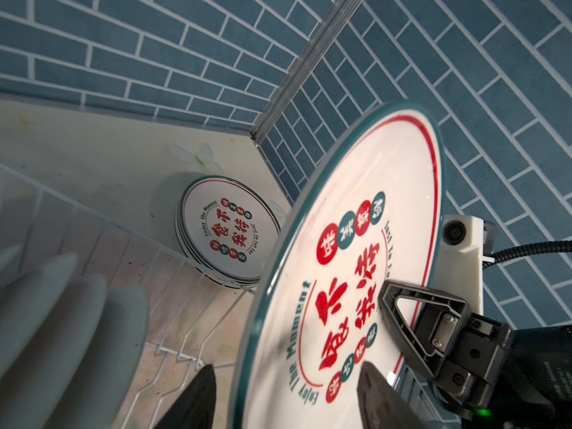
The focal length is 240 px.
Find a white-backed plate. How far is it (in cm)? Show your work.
Position in the image: (91, 401)
Edges: (85, 353), (132, 377)
Apparent size = √((132 − 85)² + (377 − 353)²) = 53 px
True size ≈ 3.0 cm
Depth = focal length × true size ÷ apparent size = 240 × 3.0 ÷ 53 = 13.6 cm
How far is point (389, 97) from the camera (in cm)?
52.7
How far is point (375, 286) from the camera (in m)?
0.166
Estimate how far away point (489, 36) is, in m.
0.418
